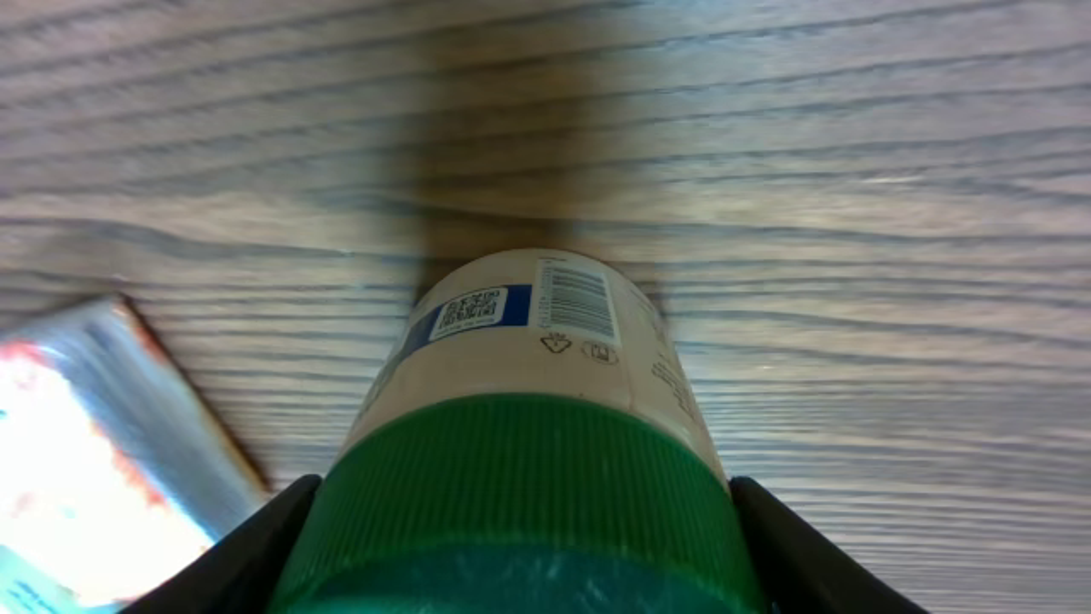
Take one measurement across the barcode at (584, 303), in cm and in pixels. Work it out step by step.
Actual size: about 1.3 cm
Edge pixels: (544, 294), (611, 309)
Size in pixels = sqrt((611 - 544)^2 + (309 - 294)^2) = 69 px
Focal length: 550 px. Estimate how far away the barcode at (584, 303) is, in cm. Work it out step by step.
Distance = focal length * actual size / size in pixels = 550 * 1.3 / 69 = 10.4 cm
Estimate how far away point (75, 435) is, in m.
0.12
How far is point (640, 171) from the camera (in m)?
0.12
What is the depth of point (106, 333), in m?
0.13
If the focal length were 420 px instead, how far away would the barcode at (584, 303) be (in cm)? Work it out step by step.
Distance = focal length * actual size / size in pixels = 420 * 1.3 / 69 = 7.9 cm
